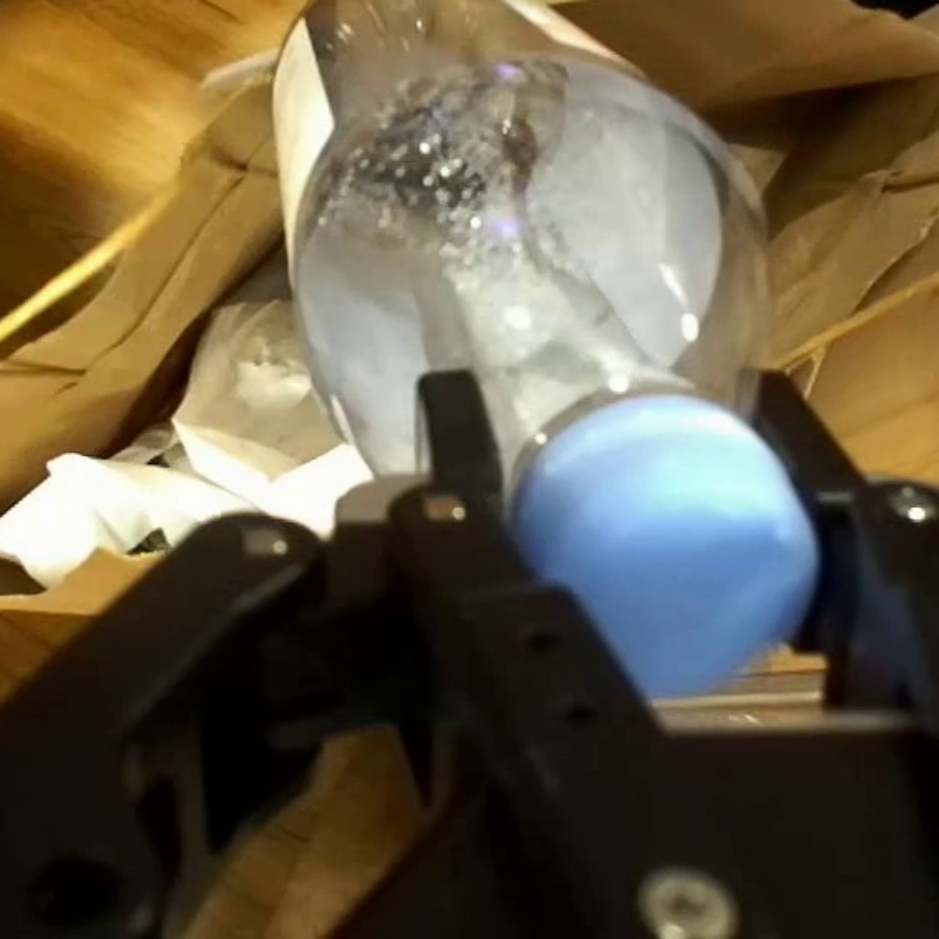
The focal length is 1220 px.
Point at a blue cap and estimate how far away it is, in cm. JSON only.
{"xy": [662, 521], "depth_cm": 13.4}
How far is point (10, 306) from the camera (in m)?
0.853
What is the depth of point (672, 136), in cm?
18.1
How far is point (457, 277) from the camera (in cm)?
17.8
